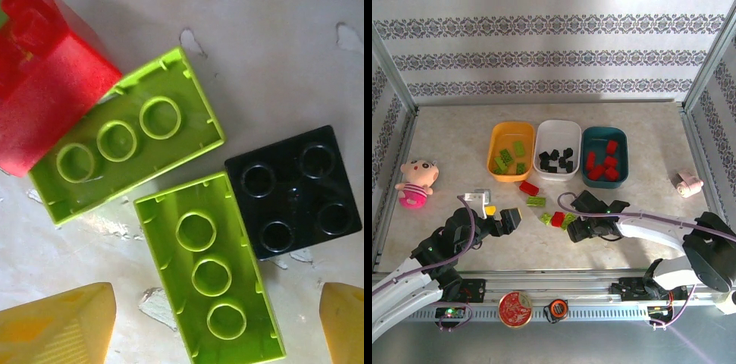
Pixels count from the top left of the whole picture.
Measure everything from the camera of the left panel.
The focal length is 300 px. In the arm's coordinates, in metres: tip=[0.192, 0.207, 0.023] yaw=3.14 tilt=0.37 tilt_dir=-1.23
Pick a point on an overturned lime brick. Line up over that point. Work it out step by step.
Overturned lime brick: pixel (210, 273)
Where the gripper would land: (220, 290)
Gap right in the picture ~ -0.004 m
Gap up in the picture ~ 0.004 m
Picture right, in the arm's axes = (cos(yaw), sin(yaw)) = (cos(3.14), sin(3.14)) = (-1.000, 0.002)
Picture up, in the arm's axes = (-sin(yaw), cos(yaw)) = (-0.002, -1.000)
Move = gap right * picture right + gap up * picture up = -0.004 * (-1.000, 0.002) + 0.004 * (-0.002, -1.000) = (0.004, -0.004) m
Target = tip + move = (0.192, 0.207) + (0.004, -0.004) = (0.196, 0.203) m
Distance to move = sqrt(0.004**2 + (-0.004)**2) = 0.006 m
Lined up before the move (within 0.02 m)? 0.006 < 0.02, so yes
